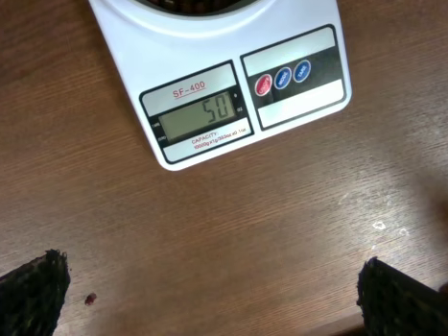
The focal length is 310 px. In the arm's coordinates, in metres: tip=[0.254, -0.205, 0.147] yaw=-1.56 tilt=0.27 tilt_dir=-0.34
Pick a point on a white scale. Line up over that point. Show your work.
White scale: pixel (234, 75)
Going straight down, the gripper lands at: (200, 165)
Error right in the image ≈ 0.023 m
Error up in the image ≈ 0.069 m
Image right, in the arm's axes = (cos(yaw), sin(yaw)) = (cos(-1.56), sin(-1.56)) = (0.011, -1.000)
Image up, in the arm's axes = (-sin(yaw), cos(yaw)) = (1.000, 0.011)
Move = error right × image right + error up × image up = 0.023 × (0.011, -1.000) + 0.069 × (1.000, 0.011) = (0.069, -0.022) m
New position = tip + move = (0.254, -0.205) + (0.069, -0.022) = (0.323, -0.227) m
Distance to move = √(0.069² + (-0.022)²) = 0.072 m
Lined up before the move (within 0.02 m)? 0.072 ≥ 0.02, so no
